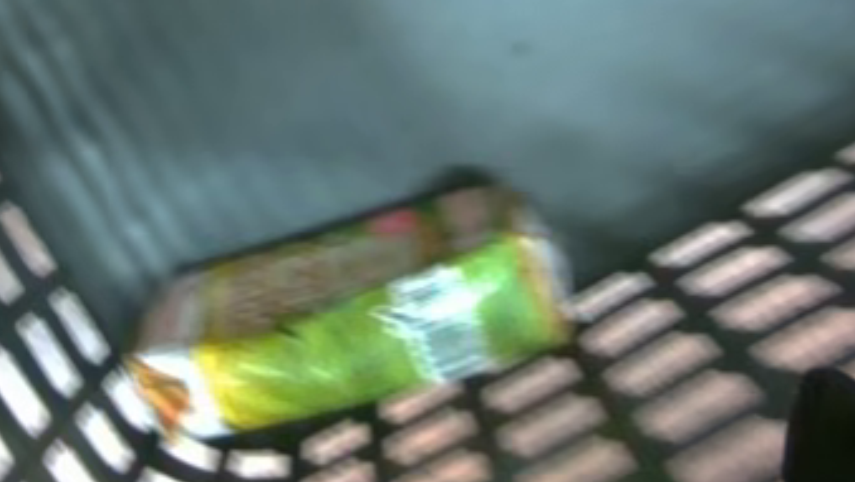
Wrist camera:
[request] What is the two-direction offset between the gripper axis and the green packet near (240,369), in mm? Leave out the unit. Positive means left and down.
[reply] [34, 107]
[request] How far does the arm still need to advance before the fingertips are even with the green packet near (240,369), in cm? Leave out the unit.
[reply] 12.3
